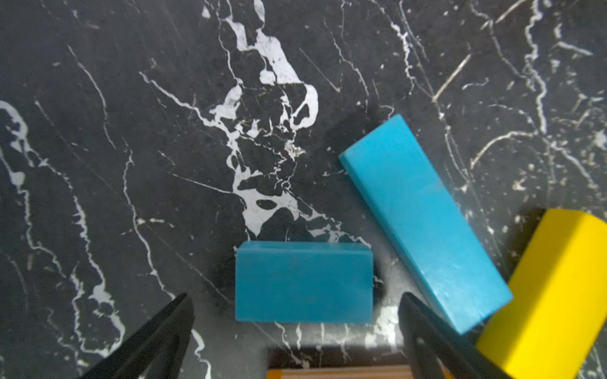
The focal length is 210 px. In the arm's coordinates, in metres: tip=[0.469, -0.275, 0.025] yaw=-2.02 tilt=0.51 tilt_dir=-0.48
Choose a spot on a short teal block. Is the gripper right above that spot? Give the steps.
Short teal block: at (304, 281)
Spot straight below the gripper: (297, 304)
Error right in the picture ≈ 0.004 m
Error up in the picture ≈ 0.011 m
Picture right, in the arm's axes = (cos(yaw), sin(yaw)) = (cos(-2.02), sin(-2.02)) = (-0.434, -0.901)
Picture up, in the arm's axes = (-sin(yaw), cos(yaw)) = (0.901, -0.434)
Move = error right × picture right + error up × picture up = 0.004 × (-0.434, -0.901) + 0.011 × (0.901, -0.434) = (0.008, -0.008) m
New position = tip + move = (0.469, -0.275) + (0.008, -0.008) = (0.477, -0.283) m
Length of the move = √(0.008² + (-0.008)²) = 0.011 m
Lined up (within 0.02 m)? 0.011 < 0.02, so yes
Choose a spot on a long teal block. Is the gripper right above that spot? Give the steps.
Long teal block: at (424, 220)
Spot straight below the gripper: (297, 304)
Error right in the picture ≈ 0.054 m
Error up in the picture ≈ 0.035 m
Picture right, in the arm's axes = (cos(yaw), sin(yaw)) = (cos(-2.02), sin(-2.02)) = (-0.434, -0.901)
Picture up, in the arm's axes = (-sin(yaw), cos(yaw)) = (0.901, -0.434)
Move = error right × picture right + error up × picture up = 0.054 × (-0.434, -0.901) + 0.035 × (0.901, -0.434) = (0.008, -0.064) m
New position = tip + move = (0.469, -0.275) + (0.008, -0.064) = (0.477, -0.339) m
Length of the move = √(0.008² + (-0.064)²) = 0.064 m
Lined up (within 0.02 m)? 0.064 ≥ 0.02, so no
